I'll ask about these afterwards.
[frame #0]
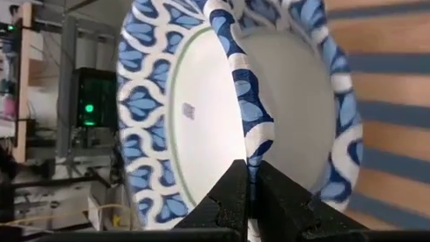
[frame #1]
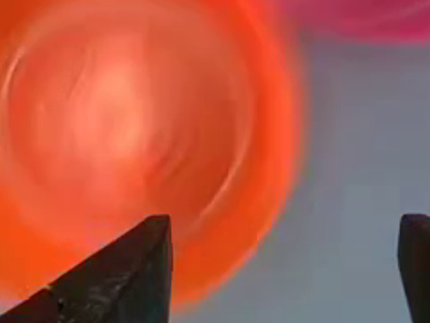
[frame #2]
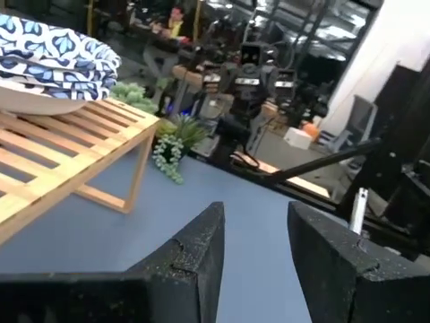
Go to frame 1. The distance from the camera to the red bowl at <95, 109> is 0.21 m.
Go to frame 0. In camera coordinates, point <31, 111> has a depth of 2.71 m.
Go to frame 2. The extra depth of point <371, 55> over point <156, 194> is 2.90 m.
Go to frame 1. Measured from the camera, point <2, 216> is 0.20 m away.
